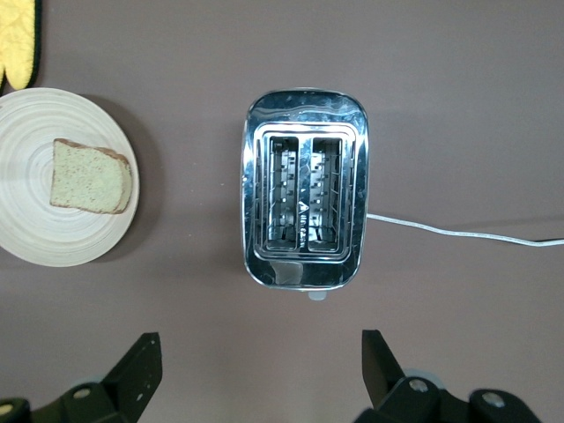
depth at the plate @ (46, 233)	60.8cm
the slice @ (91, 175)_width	13.9cm
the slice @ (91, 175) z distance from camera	57.0cm
